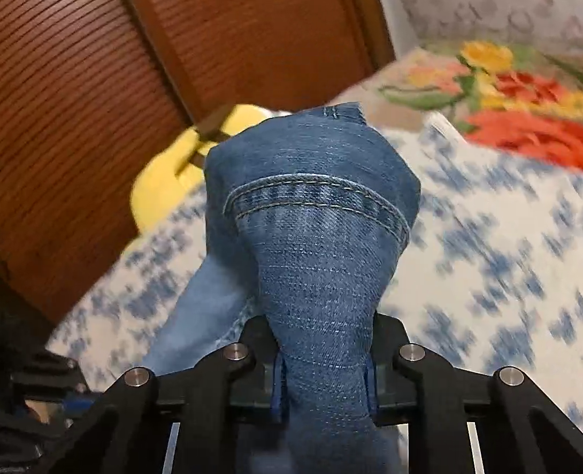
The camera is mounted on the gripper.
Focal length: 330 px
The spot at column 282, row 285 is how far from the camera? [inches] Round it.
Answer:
4 inches
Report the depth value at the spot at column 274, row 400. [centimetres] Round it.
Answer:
7 centimetres
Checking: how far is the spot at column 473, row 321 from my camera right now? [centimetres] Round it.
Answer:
17 centimetres
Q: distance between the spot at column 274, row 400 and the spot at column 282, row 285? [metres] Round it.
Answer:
0.03 metres
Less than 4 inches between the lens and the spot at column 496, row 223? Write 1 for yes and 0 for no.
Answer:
0
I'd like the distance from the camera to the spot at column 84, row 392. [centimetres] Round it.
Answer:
16 centimetres
